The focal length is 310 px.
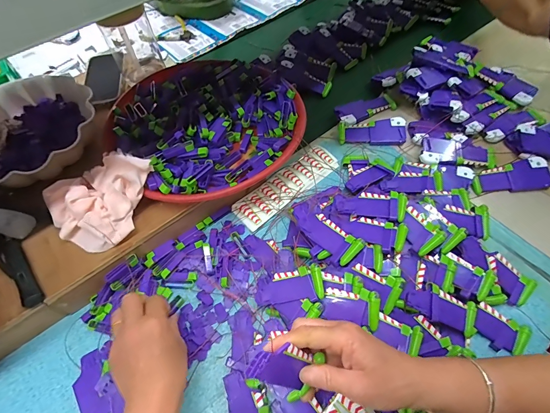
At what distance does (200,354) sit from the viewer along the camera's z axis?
0.39 m

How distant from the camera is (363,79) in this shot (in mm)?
669

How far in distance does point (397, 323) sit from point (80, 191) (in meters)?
0.43

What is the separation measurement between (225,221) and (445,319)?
329mm

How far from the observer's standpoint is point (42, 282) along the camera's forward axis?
0.38 m

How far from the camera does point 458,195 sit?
0.46 metres

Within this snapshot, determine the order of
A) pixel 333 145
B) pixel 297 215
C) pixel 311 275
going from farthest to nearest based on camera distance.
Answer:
1. pixel 333 145
2. pixel 297 215
3. pixel 311 275

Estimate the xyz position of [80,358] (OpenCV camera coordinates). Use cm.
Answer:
(-25.0, 19.5, 38.8)

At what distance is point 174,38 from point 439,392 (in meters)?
0.89

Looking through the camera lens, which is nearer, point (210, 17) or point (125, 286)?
point (125, 286)

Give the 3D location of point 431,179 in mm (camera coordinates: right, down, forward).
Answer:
(249, -43, 492)

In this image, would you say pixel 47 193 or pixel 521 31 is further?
pixel 521 31

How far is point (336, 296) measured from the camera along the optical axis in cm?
37.7

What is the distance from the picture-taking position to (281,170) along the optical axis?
0.54 metres

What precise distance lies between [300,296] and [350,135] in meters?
0.32

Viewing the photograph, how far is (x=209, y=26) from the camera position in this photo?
2.702ft

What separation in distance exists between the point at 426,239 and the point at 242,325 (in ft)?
0.87

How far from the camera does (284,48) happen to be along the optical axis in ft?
2.37

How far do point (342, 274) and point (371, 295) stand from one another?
0.04 metres

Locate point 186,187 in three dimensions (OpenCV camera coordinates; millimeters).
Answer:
(-121, -26, 417)

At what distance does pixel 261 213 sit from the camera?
0.48 m

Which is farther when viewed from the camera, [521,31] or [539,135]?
[521,31]

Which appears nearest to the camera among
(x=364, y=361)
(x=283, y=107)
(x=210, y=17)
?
(x=364, y=361)
